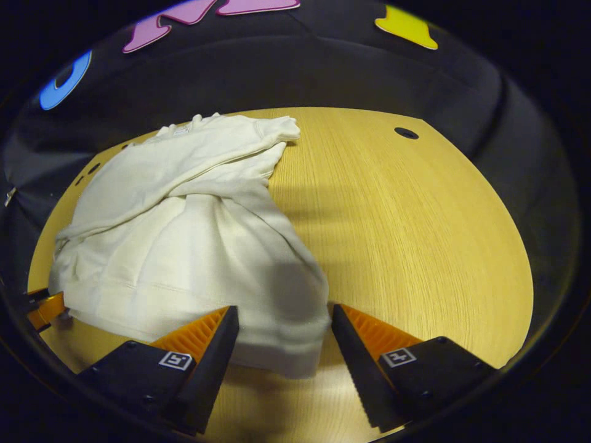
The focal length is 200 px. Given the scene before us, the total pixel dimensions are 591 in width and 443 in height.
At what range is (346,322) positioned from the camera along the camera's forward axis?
0.114 metres

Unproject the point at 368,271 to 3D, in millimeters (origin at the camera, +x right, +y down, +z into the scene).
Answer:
(71, 53, 177)

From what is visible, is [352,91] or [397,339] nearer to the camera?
[397,339]

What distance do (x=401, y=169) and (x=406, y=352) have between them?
0.299 m

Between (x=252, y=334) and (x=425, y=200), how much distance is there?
0.278 m

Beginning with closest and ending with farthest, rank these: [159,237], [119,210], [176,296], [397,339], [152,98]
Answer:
[397,339], [176,296], [159,237], [119,210], [152,98]

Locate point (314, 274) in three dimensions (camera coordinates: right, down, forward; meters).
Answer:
(0.017, 0.052, 0.165)

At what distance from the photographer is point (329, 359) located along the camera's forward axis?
0.125 m

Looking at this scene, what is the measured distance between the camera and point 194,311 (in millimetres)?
135

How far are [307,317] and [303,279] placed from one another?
1.43 inches

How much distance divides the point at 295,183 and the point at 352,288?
164 mm

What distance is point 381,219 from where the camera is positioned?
21.7cm

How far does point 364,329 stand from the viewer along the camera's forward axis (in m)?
0.103

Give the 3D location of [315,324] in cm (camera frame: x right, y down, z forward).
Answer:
(1.8, 9.1, 13.5)

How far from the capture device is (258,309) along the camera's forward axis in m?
0.145

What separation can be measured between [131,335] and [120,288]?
0.203 ft

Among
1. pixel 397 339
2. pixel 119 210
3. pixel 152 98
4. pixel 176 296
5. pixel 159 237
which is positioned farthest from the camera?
pixel 152 98

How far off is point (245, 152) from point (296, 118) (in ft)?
0.701

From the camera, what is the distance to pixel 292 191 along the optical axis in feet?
0.808

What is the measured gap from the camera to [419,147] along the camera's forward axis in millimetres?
332

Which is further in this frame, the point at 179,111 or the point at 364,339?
the point at 179,111

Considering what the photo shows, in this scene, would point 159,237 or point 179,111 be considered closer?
point 159,237

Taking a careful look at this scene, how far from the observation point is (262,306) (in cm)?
14.7
